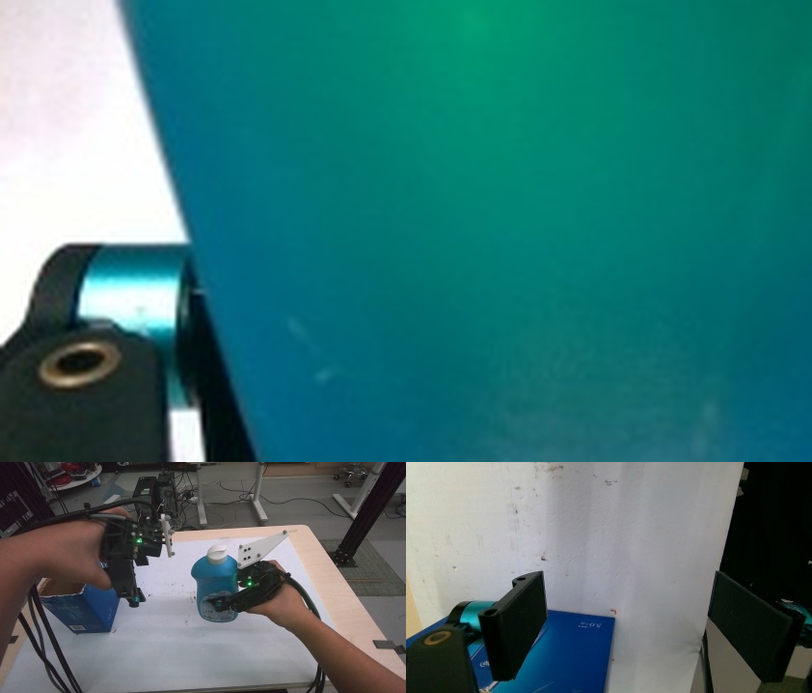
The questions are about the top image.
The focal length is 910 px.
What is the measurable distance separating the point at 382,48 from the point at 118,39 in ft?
1.036

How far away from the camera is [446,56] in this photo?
4.1 centimetres

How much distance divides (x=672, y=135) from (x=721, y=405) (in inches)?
0.82

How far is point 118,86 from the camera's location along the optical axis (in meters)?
0.320

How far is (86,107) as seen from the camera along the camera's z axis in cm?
31.5

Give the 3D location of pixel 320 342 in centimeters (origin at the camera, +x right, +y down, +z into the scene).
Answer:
(-0.5, 0.7, 5.8)

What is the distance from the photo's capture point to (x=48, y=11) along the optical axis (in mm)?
346

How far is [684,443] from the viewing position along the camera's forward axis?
0.058 m

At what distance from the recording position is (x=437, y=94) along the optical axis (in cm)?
4.3

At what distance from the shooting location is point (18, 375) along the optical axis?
0.074 m

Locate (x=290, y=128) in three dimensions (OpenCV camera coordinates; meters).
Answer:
(-0.006, -0.005, 0.047)

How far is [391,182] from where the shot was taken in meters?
0.047

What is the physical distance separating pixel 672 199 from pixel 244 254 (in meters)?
0.026

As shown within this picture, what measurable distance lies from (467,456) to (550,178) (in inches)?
0.95

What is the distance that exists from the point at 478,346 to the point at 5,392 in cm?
3.9

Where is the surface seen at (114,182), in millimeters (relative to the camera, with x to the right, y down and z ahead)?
(-93, -16, 294)

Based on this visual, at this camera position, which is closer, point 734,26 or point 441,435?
point 734,26

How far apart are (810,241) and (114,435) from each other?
0.048 metres

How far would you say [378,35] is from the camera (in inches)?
1.63
